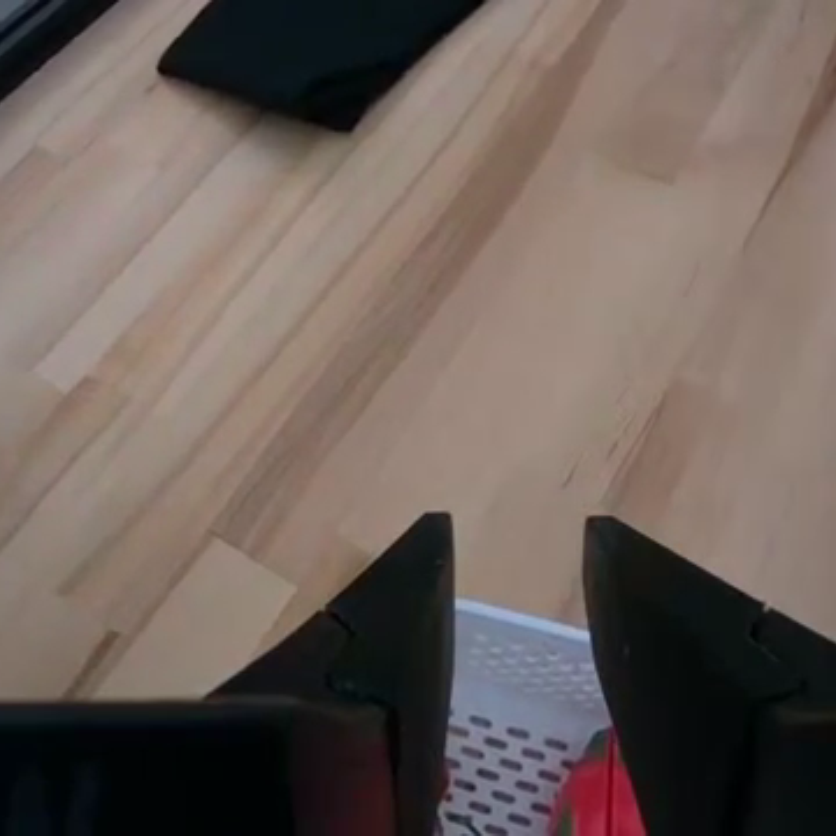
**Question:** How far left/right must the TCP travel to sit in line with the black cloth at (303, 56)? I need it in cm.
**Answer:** 9.0 cm left

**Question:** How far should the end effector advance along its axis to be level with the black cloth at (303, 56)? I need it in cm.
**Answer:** about 34.5 cm

